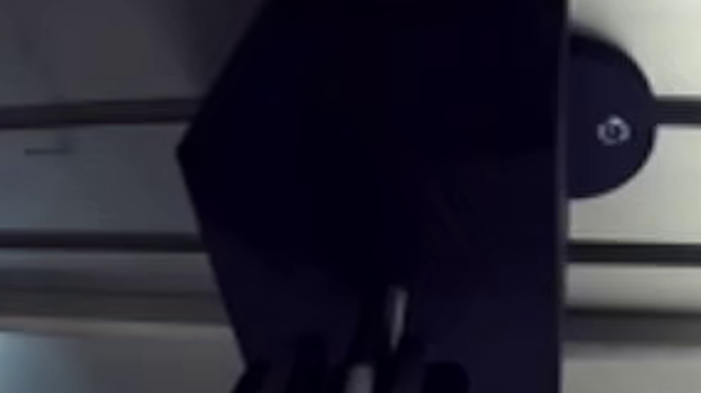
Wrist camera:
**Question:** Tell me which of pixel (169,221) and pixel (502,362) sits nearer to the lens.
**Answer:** pixel (502,362)

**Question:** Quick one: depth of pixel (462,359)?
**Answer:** approximately 0.206 metres

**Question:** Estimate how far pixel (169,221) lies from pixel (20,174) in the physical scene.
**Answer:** approximately 0.054 metres

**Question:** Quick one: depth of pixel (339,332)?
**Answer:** approximately 0.208 metres

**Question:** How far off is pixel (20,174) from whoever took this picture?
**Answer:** approximately 0.300 metres

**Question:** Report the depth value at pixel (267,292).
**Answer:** approximately 0.205 metres

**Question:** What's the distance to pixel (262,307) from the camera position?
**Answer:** approximately 0.207 metres

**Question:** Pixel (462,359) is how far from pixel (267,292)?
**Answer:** approximately 0.045 metres

